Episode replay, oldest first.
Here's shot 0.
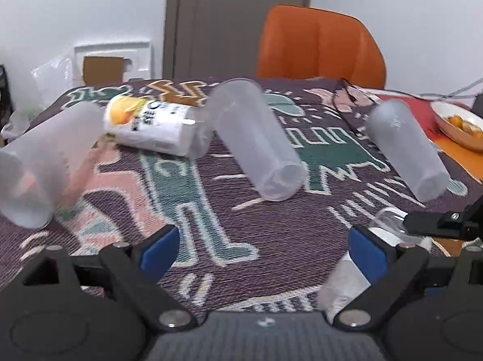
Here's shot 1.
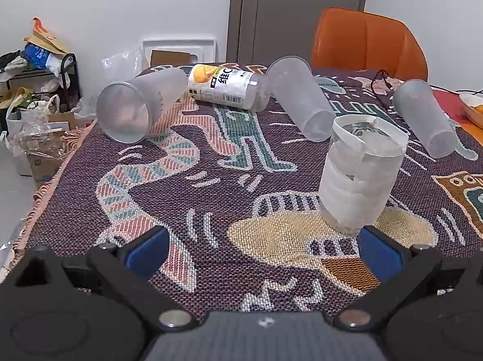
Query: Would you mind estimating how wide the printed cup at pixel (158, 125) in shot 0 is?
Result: 0.058 metres.
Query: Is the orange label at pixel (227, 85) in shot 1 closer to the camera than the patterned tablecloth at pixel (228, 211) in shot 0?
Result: No.
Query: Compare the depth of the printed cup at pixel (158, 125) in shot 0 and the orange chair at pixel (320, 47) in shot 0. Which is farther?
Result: The orange chair.
